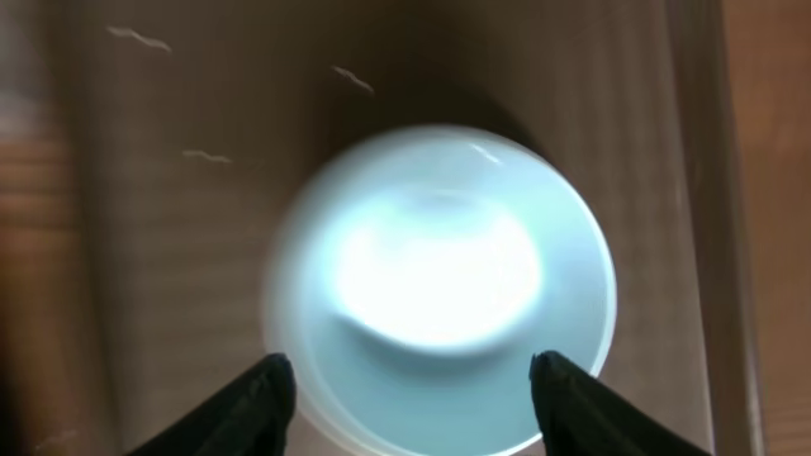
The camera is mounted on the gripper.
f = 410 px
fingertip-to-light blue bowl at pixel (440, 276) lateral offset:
1.6 cm to the right.
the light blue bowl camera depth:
20.3 cm.
